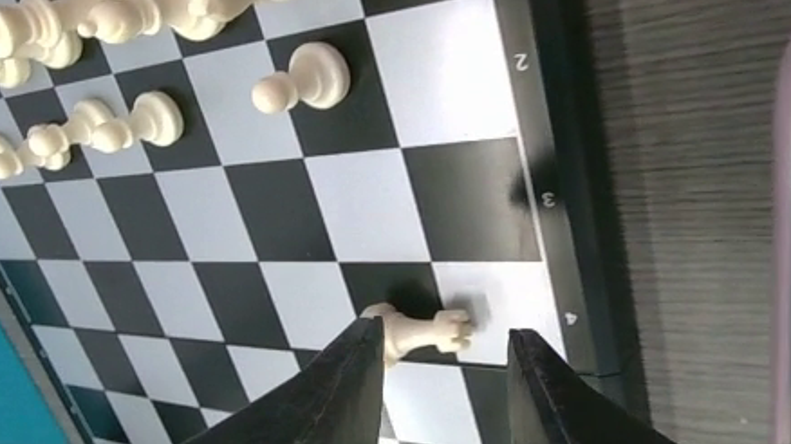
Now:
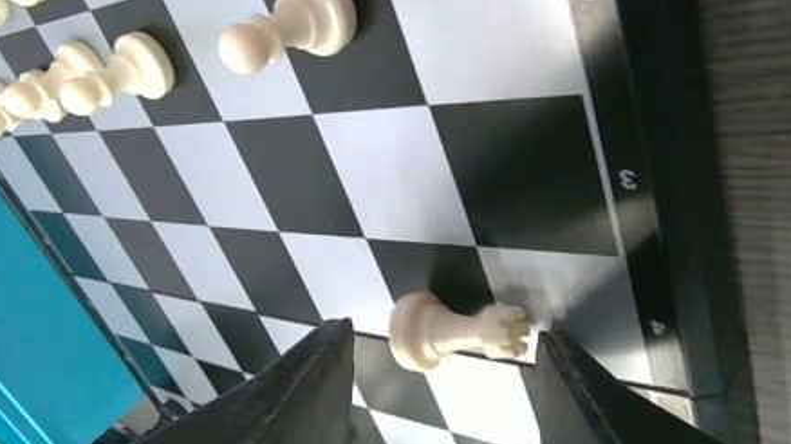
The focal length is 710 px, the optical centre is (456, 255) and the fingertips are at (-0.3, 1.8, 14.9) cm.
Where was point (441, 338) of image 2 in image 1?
[402, 338]
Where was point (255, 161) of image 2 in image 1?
[246, 199]
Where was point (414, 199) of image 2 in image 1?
[382, 226]
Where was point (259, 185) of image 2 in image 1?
[246, 220]
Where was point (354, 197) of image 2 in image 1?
[331, 226]
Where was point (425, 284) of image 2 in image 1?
[384, 298]
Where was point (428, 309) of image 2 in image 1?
[390, 316]
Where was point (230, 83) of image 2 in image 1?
[232, 134]
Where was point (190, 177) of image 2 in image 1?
[180, 217]
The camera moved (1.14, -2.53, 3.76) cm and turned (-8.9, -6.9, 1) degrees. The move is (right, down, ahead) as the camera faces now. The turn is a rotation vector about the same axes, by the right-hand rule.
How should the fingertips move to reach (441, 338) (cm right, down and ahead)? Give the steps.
Match in image 1: (402, 338)
Lens distortion: small
Without the rotation = (402, 338) rotated by (8.9, 6.9, -1) degrees = (488, 227)
Parallax in y = 227 - 338 = -111 px
Pixels from centre = 227 - 255 = -28 px
Depth = (focal length * move down - pixels from centre * move ahead) / parallax = (710 * (-2.53) - (-28) * 3.76) / (-111) = (-1796.3 - (-105.28)) / (-111) = -1691.02 / (-111) = 15.2 cm
Right of the camera = (x - centre x) * depth / focal length = (441 - 456) * 15.2 / 710 = -0.3 cm
Down from the camera = (y - centre y) * depth / focal length = (338 - 255) * 15.2 / 710 = 1.8 cm
Offset = (right, down, depth) - fingertips = (-0.3, 1.8, 15.2) - (-0.3, 1.8, 14.9) = (0.0, 0.0, 0.3) cm
Between the fingers? yes
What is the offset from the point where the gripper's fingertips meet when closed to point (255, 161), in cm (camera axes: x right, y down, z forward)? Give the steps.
Match in image 1: (246, 199)
Lens distortion: small
Without the rotation = (246, 199) rotated by (8.9, 6.9, -1) degrees = (331, 92)
Parallax in x = 331 - 255 = 76 px
Pixels from centre = 331 - 456 = -125 px
Depth = (focal length * move right - pixels from centre * move ahead) / parallax = (710 * 1.14 - (-125) * 3.76) / 76 = (809.4 - (-470)) / 76 = 1279.4 / 76 = 16.8 cm
Right of the camera = (x - centre x) * depth / focal length = (255 - 456) * 16.8 / 710 = -4.8 cm
Down from the camera = (y - centre y) * depth / focal length = (161 - 255) * 16.8 / 710 = -2.2 cm
Offset = (right, down, depth) - fingertips = (-4.8, -2.2, 16.8) - (-0.3, 1.8, 14.9) = (-4.5, -4.0, 1.9) cm
Between the fingers? no
